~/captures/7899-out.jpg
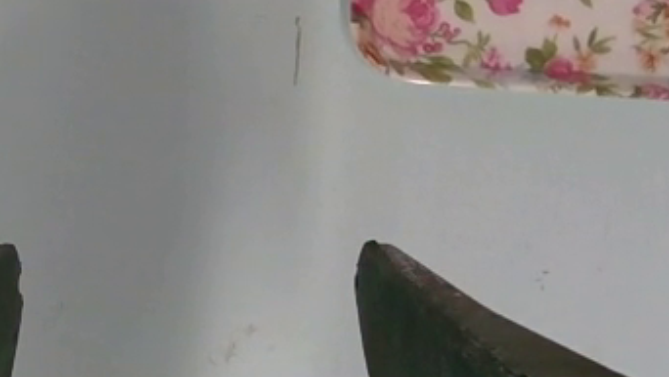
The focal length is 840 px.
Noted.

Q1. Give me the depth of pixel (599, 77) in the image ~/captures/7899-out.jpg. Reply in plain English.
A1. 32 cm.

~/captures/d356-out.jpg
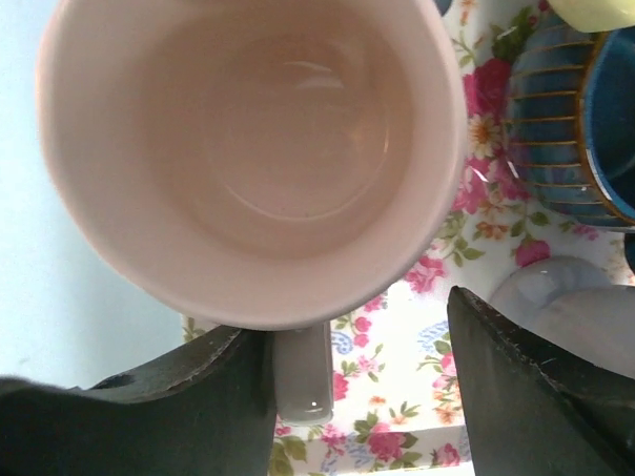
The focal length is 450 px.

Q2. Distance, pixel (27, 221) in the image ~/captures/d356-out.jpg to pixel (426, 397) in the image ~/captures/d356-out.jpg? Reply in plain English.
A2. 19 cm or so.

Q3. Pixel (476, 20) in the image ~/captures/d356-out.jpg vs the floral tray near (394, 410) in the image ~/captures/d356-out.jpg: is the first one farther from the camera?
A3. Nope

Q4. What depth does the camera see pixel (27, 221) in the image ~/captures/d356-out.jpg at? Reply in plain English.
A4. About 20 cm from the camera.

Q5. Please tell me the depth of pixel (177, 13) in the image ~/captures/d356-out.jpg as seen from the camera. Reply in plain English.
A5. It's 10 cm away.

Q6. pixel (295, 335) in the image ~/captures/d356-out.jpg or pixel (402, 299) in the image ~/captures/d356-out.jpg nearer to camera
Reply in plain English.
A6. pixel (295, 335) in the image ~/captures/d356-out.jpg

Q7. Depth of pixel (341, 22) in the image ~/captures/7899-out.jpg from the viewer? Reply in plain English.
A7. It's roughly 32 cm from the lens.

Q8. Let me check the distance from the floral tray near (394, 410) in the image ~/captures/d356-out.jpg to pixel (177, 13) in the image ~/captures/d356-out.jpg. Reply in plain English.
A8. Roughly 18 cm.

